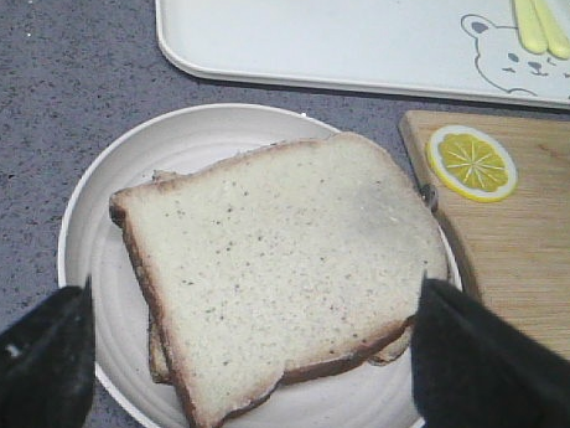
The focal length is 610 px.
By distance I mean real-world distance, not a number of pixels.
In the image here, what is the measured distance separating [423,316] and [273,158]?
19.7cm

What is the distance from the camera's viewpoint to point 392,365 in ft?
1.010

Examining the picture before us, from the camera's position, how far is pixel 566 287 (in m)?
0.355

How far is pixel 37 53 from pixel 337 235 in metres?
0.220

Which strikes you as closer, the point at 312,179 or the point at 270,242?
the point at 270,242

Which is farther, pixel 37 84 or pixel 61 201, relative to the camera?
pixel 37 84

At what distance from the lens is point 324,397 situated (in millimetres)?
290

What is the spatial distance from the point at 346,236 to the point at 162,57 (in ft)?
0.621

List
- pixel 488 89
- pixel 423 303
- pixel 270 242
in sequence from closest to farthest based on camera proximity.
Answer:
pixel 423 303
pixel 270 242
pixel 488 89

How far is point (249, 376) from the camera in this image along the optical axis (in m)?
0.246

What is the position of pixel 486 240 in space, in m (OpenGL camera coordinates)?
(0.115, -0.015, -0.358)

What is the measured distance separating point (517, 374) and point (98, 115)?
31.1cm

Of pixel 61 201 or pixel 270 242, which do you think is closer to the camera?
pixel 270 242

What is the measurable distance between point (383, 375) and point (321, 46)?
245 millimetres

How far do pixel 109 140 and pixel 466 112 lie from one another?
0.837 ft

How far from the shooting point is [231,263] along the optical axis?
26.8cm

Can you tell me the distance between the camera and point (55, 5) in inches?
15.41

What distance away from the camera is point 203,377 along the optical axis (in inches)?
9.49

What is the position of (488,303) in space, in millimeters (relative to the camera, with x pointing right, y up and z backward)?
(107, -47, -333)

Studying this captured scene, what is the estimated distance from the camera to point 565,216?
38.9 centimetres

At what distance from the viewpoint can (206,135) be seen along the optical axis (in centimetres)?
34.6

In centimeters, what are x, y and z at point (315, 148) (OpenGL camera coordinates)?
(1.5, 3.3, -30.6)

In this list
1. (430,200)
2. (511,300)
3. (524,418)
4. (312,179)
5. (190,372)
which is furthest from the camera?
(430,200)
